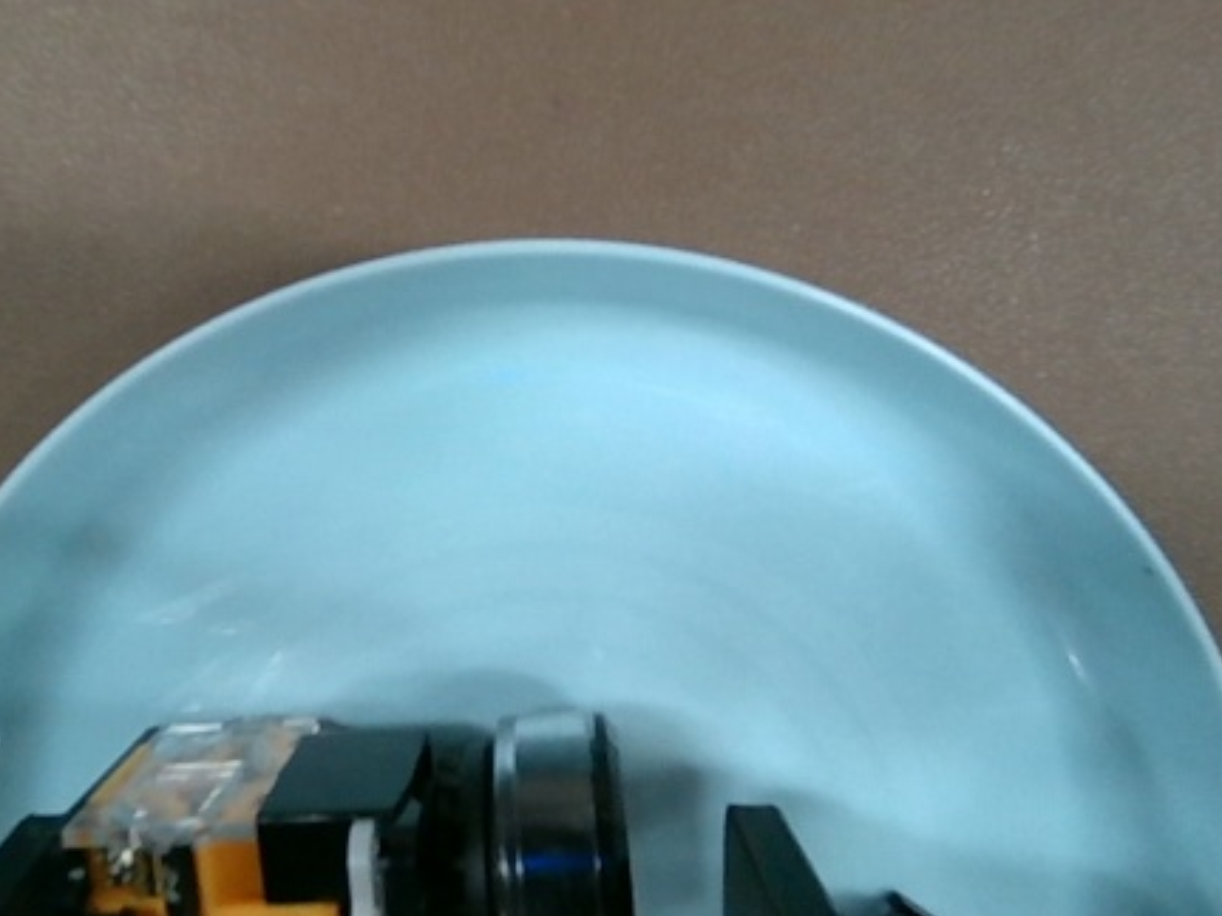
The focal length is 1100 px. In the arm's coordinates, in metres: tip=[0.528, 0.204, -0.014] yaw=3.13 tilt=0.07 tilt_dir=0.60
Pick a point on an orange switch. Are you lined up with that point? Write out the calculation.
Orange switch: at (344, 889)
Going straight down, the gripper lands at: (410, 833)
Error right in the image ~ -0.002 m
Error up in the image ~ 0.016 m (as if seen from straight overhead; perspective puts the point's pixel below the landing spot)
Image right, in the arm's axes = (cos(yaw), sin(yaw)) = (cos(3.13), sin(3.13)) = (-1.000, 0.012)
Image up, in the arm's axes = (-sin(yaw), cos(yaw)) = (-0.012, -1.000)
Move = error right * image right + error up * image up = -0.002 * (-1.000, 0.012) + 0.016 * (-0.012, -1.000) = (0.002, -0.016) m
New position = tip + move = (0.528, 0.204) + (0.002, -0.016) = (0.530, 0.188) m
Distance to move = sqrt(0.002**2 + (-0.016)**2) = 0.016 m
Lined up (within 0.02 m)? 0.016 < 0.02, so yes
